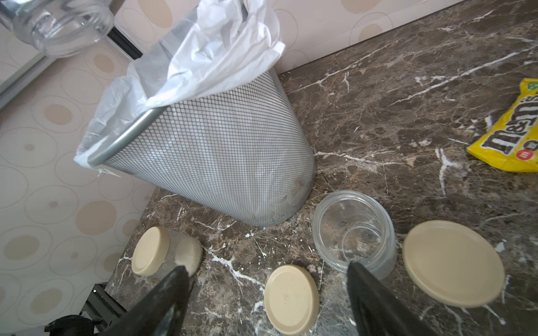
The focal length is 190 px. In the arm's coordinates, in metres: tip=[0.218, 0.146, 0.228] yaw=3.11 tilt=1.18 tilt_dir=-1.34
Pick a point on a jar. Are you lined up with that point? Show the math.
Jar: at (165, 250)
Spot straight below the gripper: (358, 301)
Error right in the picture ≈ -0.303 m
Error up in the picture ≈ 0.074 m
Picture right, in the arm's axes = (cos(yaw), sin(yaw)) = (cos(3.11), sin(3.11)) = (-1.000, 0.032)
Picture up, in the arm's axes = (-sin(yaw), cos(yaw)) = (-0.032, -1.000)
Move = error right × picture right + error up × picture up = -0.303 × (-1.000, 0.032) + 0.074 × (-0.032, -1.000) = (0.301, -0.084) m
Target = tip + move = (0.218, 0.146) + (0.301, -0.084) = (0.519, 0.062) m
Length of the move = √(0.301² + (-0.084)²) = 0.313 m
Lined up (within 0.02 m)? 0.313 ≥ 0.02, so no
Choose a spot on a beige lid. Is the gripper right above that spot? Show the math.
Beige lid: at (452, 263)
Spot straight below the gripper: (358, 301)
Error right in the picture ≈ 0.108 m
Error up in the picture ≈ 0.030 m
Picture right, in the arm's axes = (cos(yaw), sin(yaw)) = (cos(3.11), sin(3.11)) = (-1.000, 0.032)
Picture up, in the arm's axes = (-sin(yaw), cos(yaw)) = (-0.032, -1.000)
Move = error right × picture right + error up × picture up = 0.108 × (-1.000, 0.032) + 0.030 × (-0.032, -1.000) = (-0.109, -0.027) m
Target = tip + move = (0.218, 0.146) + (-0.109, -0.027) = (0.109, 0.119) m
Length of the move = √((-0.109)² + (-0.027)²) = 0.112 m
Lined up (within 0.02 m)? 0.112 ≥ 0.02, so no
